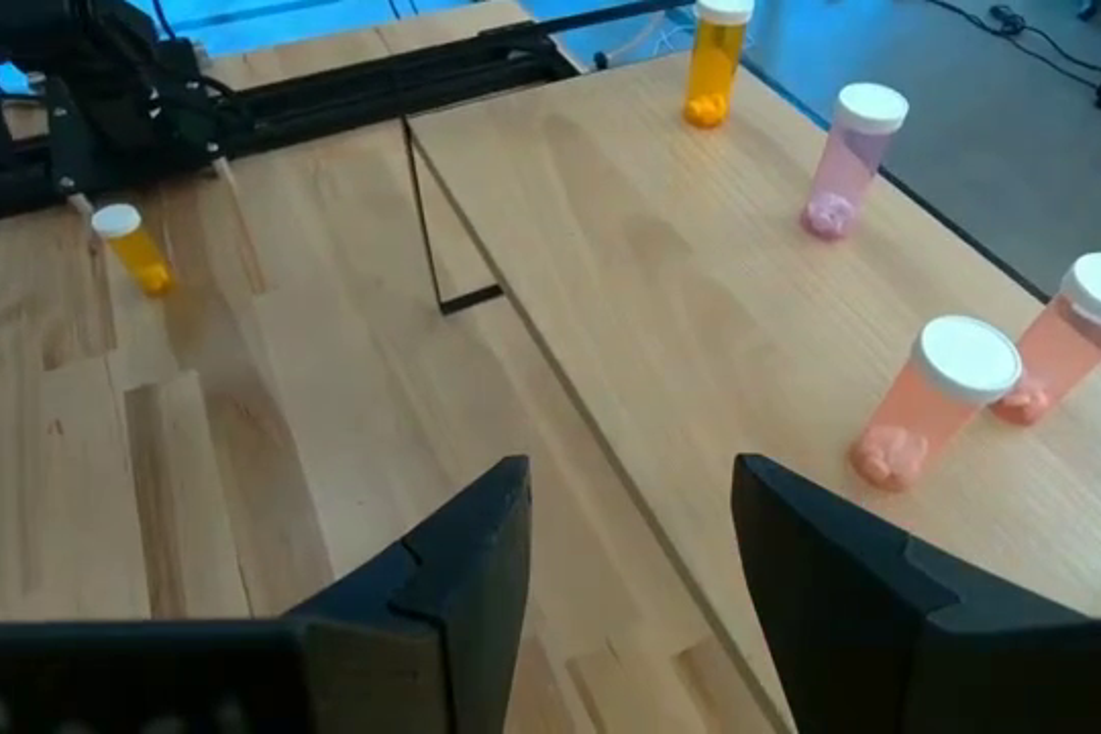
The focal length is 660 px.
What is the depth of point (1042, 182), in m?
1.939
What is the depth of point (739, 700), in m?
0.319
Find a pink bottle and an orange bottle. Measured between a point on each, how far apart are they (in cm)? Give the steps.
Pink bottle: pixel (849, 153), depth ≈ 26.6 cm
Orange bottle: pixel (714, 62), depth ≈ 32.3 cm
Offset across the image ≈ 7.6 cm
Depth offset = 32.3 - 26.6 = 5.7 cm
Distance = √(offset across the image² + depth offset²) = √(7.6² + 5.7²) = 9.5 cm
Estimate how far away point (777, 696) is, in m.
0.181
